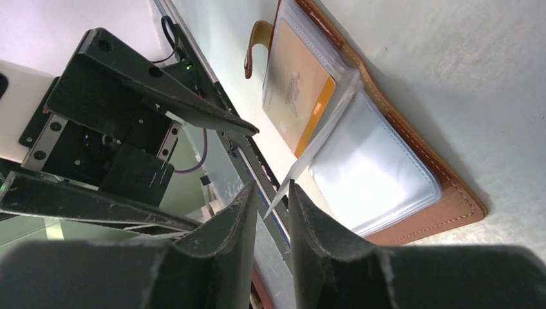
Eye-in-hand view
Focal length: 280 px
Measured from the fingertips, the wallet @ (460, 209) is 3.4 in away.
